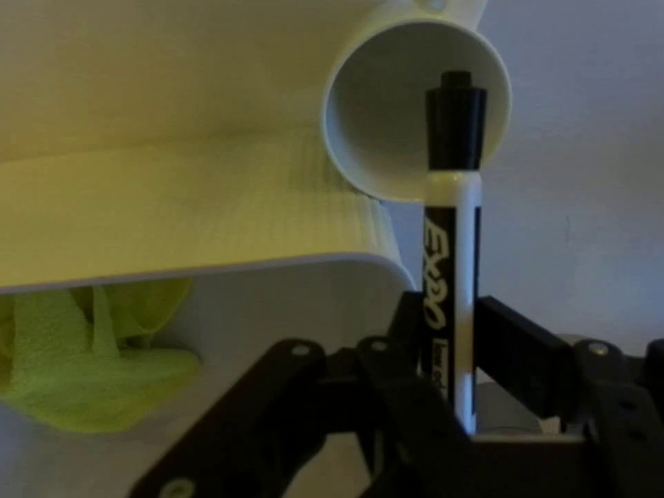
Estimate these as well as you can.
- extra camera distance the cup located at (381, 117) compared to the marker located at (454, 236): 13.7 centimetres.
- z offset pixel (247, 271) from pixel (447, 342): 25.2 centimetres.
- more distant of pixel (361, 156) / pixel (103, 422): Pixel (103, 422).
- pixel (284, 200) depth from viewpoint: 23.4 centimetres.
